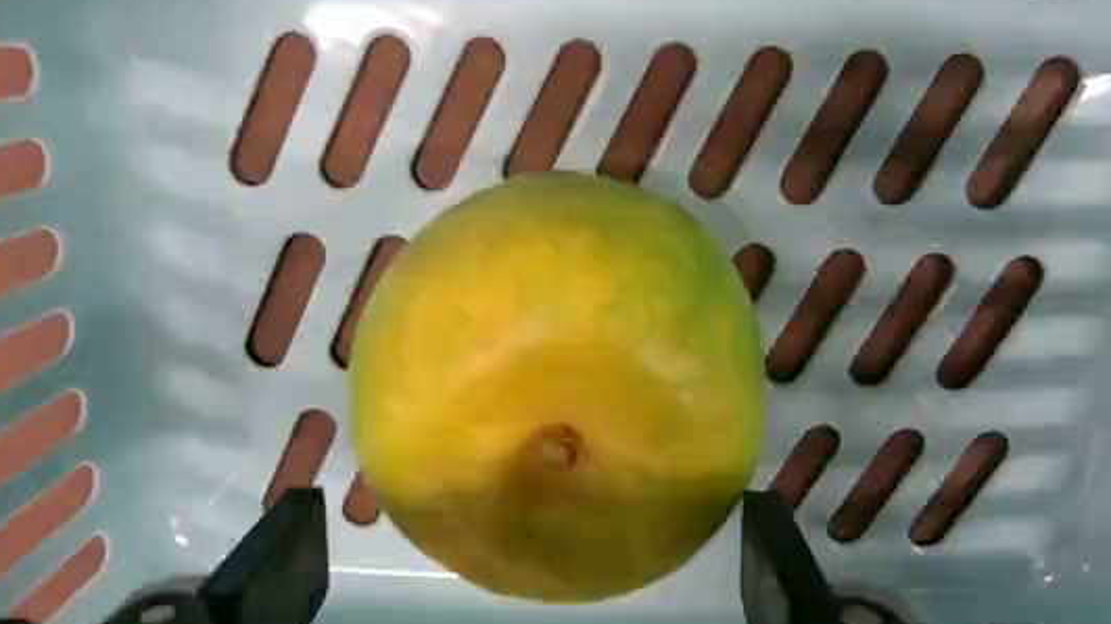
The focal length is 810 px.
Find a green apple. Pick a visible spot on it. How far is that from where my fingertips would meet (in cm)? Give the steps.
Where the fingertips would meet: pixel (537, 512), depth ≈ 15.6 cm
Green apple: pixel (556, 385), depth ≈ 12.8 cm
Ahead = object depth - fingertip depth = 12.8 - 15.6 = -2.8 cm
Right of the fingertips ≈ 0.5 cm
Down from the fingertips ≈ -2.9 cm
Total distance = sqrt(ahead^2 + right^2 + down^2) = sqrt((-2.8)^2 + 0.5^2 + (-2.9)^2) = 4.1 cm
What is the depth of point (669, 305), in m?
0.135
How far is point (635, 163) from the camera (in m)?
0.191
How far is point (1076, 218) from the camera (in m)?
0.191
